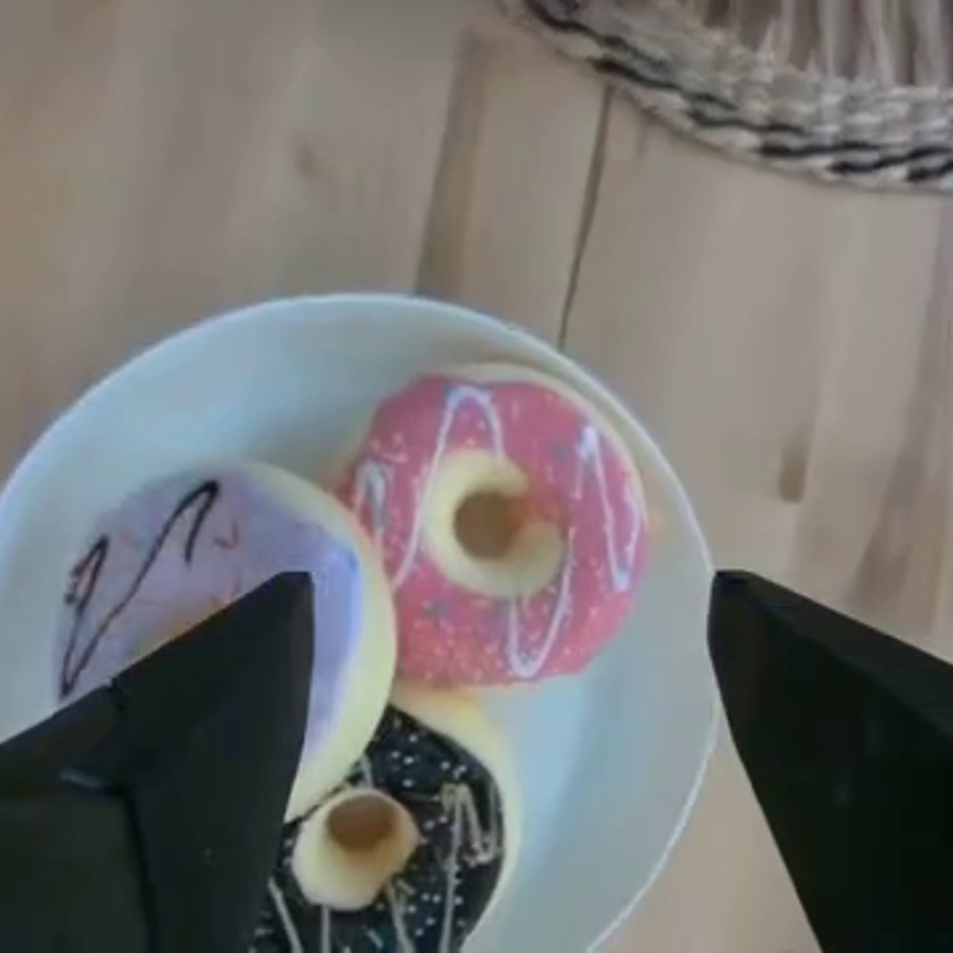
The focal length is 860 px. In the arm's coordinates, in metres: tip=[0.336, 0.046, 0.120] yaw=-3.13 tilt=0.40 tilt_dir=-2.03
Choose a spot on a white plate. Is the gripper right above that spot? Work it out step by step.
White plate: pixel (125, 435)
Spot straight below the gripper: (422, 548)
Error right in the picture ≈ -0.069 m
Error up in the picture ≈ 0.026 m
Picture right, in the arm's axes = (cos(yaw), sin(yaw)) = (cos(-3.13), sin(-3.13)) = (-1.000, -0.012)
Picture up, in the arm's axes = (-sin(yaw), cos(yaw)) = (0.012, -1.000)
Move = error right * picture right + error up * picture up = -0.069 * (-1.000, -0.012) + 0.026 * (0.012, -1.000) = (0.069, -0.025) m
Goal = tip + move = (0.336, 0.046) + (0.069, -0.025) = (0.405, 0.021) m
Length of the move = sqrt(0.069^2 + (-0.025)^2) = 0.073 m
Lined up (within 0.02 m)? 0.073 >= 0.02, so no
